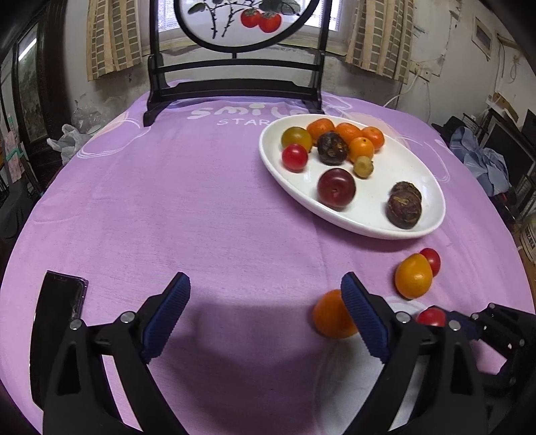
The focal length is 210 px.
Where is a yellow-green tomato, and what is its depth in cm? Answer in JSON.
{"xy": [296, 137], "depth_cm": 23.3}
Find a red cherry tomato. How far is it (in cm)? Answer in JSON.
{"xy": [295, 158], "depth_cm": 21.9}
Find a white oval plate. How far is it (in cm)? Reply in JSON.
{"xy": [425, 174], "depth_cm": 23.4}
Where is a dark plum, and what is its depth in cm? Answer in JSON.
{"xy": [336, 186], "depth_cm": 17.7}
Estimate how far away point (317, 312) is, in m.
0.123
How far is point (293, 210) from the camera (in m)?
0.201
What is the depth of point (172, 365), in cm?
10.4
